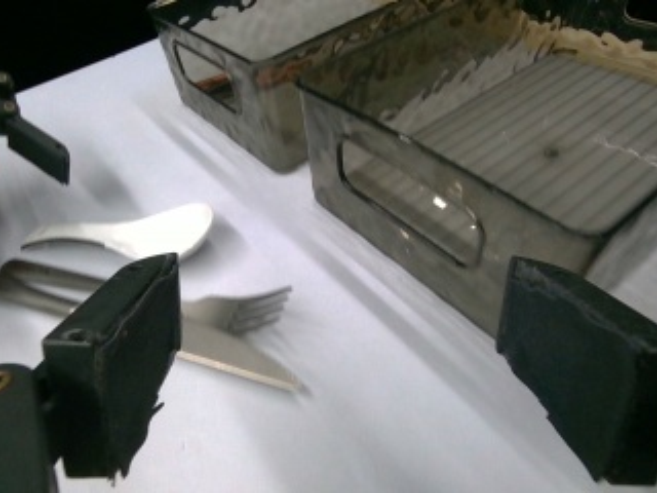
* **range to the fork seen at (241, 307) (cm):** 22
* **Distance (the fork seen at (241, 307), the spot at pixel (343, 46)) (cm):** 16
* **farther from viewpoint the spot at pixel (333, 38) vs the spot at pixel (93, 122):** spot at pixel (93, 122)
